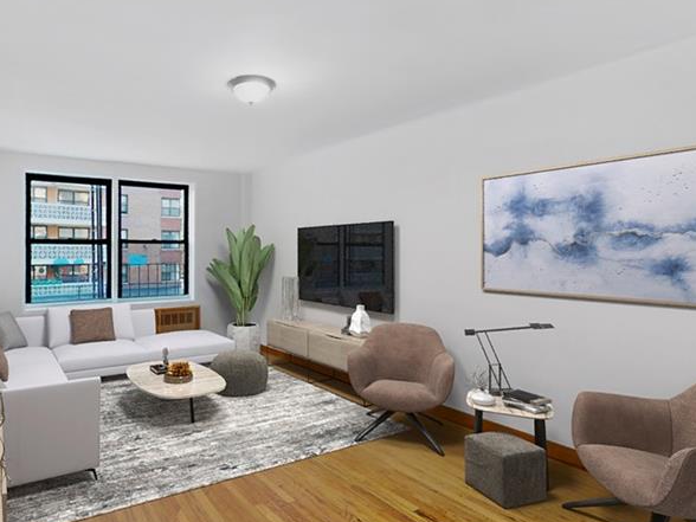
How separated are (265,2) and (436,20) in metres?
0.86

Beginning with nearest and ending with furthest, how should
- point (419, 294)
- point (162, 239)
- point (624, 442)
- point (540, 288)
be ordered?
1. point (624, 442)
2. point (540, 288)
3. point (419, 294)
4. point (162, 239)

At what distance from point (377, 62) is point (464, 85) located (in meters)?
0.80

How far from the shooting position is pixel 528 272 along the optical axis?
3523 millimetres

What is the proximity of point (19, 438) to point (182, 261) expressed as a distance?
13.3 feet

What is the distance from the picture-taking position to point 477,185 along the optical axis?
12.5 feet

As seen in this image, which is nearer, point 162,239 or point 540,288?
point 540,288

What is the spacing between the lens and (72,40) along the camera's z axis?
87.0 inches

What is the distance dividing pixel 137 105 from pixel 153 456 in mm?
2534

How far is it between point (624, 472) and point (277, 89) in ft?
9.36

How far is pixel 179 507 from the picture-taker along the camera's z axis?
2.41 meters

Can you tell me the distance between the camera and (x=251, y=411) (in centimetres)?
388

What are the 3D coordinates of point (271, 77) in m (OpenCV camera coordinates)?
(-0.52, -1.20, 2.98)

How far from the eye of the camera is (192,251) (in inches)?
239

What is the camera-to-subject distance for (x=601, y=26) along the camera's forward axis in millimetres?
2646

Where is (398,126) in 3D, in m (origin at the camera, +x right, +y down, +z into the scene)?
(0.40, -1.23, 4.37)

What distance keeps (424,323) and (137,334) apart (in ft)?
10.7

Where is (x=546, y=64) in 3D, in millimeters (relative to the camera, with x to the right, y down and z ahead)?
(1155, -1204, 3114)

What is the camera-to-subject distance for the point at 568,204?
10.9 ft

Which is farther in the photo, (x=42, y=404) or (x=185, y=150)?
(x=185, y=150)

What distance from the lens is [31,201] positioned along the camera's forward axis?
4917mm

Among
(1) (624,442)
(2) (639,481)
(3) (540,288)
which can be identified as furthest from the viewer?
(3) (540,288)

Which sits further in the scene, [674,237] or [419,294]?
[419,294]
